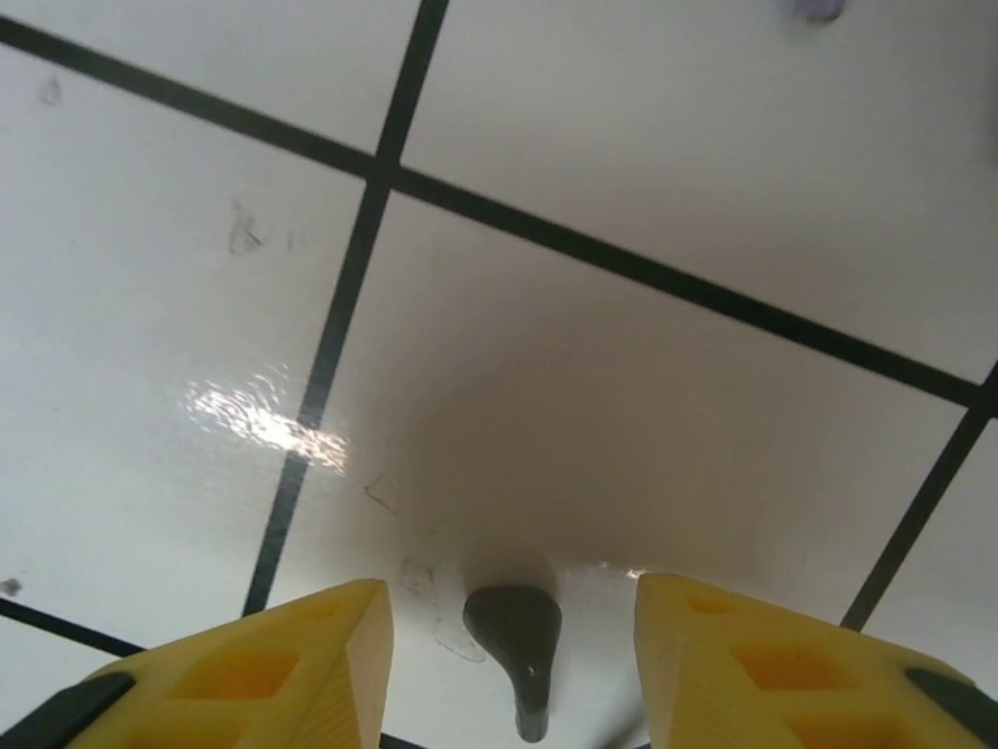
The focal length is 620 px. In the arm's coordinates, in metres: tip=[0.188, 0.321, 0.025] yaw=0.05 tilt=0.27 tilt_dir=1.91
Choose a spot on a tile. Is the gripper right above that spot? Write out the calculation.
Tile: at (785, 159)
Going straight down, the gripper lands at: (517, 562)
Error right in the image ≈ 0.039 m
Error up in the image ≈ 0.065 m
Image right, in the arm's axes = (cos(yaw), sin(yaw)) = (cos(0.05), sin(0.05)) = (0.999, 0.050)
Image up, in the arm's axes = (-sin(yaw), cos(yaw)) = (-0.050, 0.999)
Move = error right · image right + error up · image up = 0.039 · (0.999, 0.050) + 0.065 · (-0.050, 0.999) = (0.036, 0.067) m
Target = tip + move = (0.188, 0.321) + (0.036, 0.067) = (0.224, 0.388) m
Length of the move = √(0.036² + 0.067²) = 0.076 m
Lined up (within 0.02 m)? 0.076 ≥ 0.02, so no
